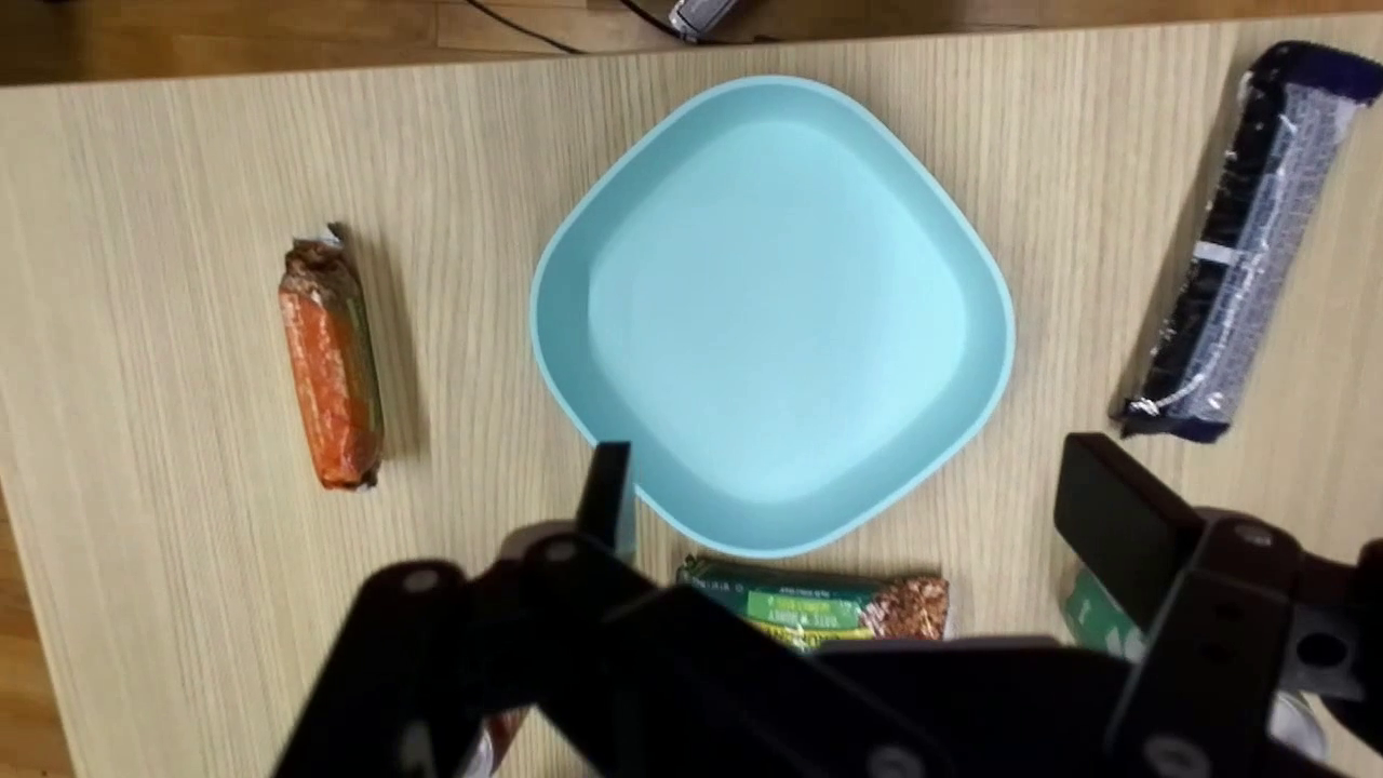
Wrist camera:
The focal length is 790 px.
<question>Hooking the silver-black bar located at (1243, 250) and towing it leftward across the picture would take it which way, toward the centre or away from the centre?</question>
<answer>toward the centre</answer>
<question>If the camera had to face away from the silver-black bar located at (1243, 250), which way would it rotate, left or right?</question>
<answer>left</answer>
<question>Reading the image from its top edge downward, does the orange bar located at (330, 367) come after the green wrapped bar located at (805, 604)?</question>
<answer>no</answer>
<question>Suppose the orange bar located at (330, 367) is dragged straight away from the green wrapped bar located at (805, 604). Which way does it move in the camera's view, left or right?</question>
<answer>left</answer>
